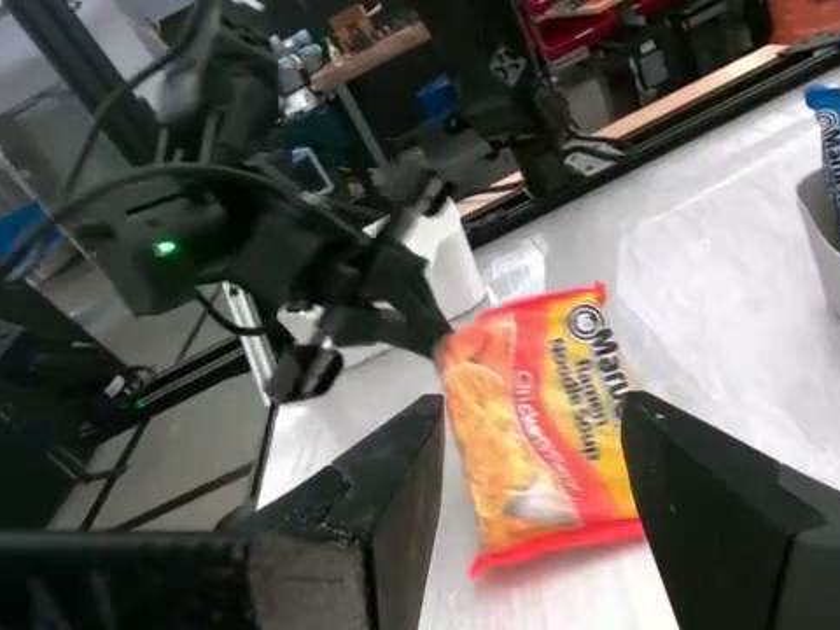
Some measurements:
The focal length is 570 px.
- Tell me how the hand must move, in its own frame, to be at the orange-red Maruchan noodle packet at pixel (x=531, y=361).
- Right 0.8 inches, down 3.1 inches, forward 7.8 inches.
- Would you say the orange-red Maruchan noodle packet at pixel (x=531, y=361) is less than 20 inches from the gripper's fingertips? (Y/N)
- Y.
